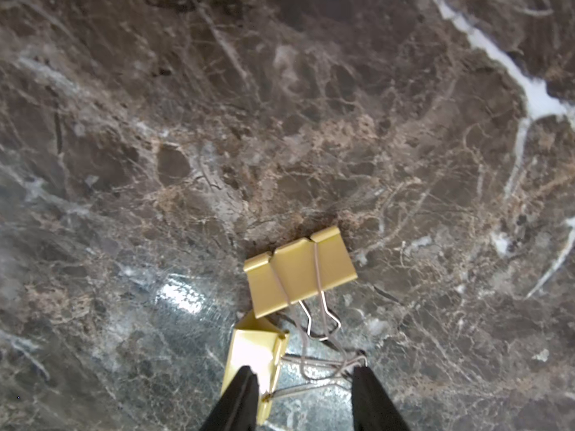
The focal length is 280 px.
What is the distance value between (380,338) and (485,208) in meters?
0.088

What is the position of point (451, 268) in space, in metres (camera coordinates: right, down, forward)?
(0.091, 0.027, 0.147)

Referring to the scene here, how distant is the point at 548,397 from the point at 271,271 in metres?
0.205

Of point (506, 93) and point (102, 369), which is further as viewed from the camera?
point (102, 369)

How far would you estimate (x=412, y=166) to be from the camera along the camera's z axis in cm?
13.3

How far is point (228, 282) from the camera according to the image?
14.6cm

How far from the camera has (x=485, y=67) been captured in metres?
0.124

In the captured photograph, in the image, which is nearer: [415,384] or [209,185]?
[209,185]

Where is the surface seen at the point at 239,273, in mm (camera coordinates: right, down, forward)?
(-25, 28, 145)

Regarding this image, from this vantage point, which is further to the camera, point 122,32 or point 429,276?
point 429,276

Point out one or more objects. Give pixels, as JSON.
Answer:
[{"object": "yellow clip", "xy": [250, 358]}]

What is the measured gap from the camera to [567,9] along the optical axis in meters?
0.119

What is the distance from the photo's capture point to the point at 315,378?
0.529 feet

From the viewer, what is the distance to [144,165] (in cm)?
13.2

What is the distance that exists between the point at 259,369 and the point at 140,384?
0.075m

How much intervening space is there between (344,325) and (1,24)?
19.8 centimetres

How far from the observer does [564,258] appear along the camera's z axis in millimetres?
147

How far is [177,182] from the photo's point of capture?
0.134m
